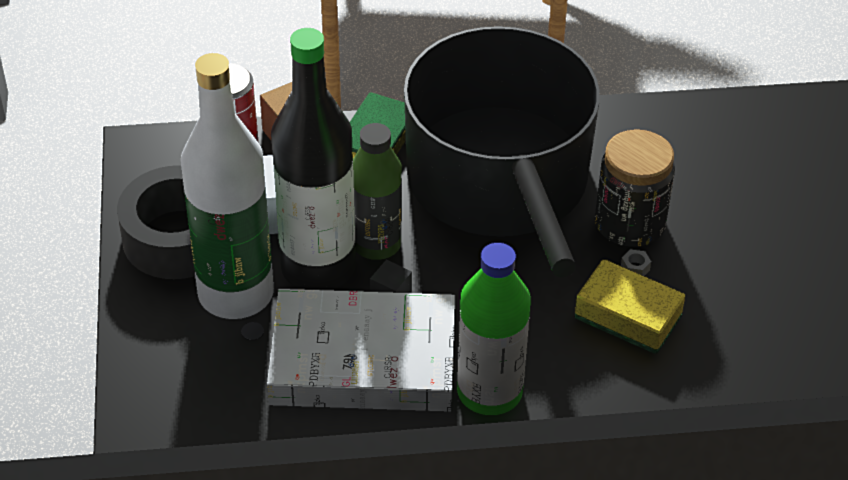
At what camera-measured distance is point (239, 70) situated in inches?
69.80

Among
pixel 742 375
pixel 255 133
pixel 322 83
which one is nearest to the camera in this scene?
pixel 322 83

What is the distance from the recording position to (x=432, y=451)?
1152 mm

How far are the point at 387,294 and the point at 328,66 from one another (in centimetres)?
133.4

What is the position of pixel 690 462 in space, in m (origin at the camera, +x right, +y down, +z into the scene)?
(0.182, 0.152, 1.191)

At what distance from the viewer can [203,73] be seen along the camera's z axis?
1.521 metres

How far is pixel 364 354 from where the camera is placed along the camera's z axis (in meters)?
1.655

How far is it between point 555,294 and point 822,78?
1.621 meters

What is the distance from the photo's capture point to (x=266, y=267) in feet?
5.584

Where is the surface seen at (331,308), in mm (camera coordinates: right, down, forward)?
(-90, 66, 1693)

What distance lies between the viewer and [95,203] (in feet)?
9.774

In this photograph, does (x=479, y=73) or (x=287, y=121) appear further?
(x=479, y=73)

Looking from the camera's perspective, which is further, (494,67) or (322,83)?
(494,67)

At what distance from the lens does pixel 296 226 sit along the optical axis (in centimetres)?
168.3

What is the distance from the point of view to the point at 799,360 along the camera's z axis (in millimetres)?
1697

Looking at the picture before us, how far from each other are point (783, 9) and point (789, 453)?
7.457 feet

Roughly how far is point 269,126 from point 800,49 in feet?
5.427
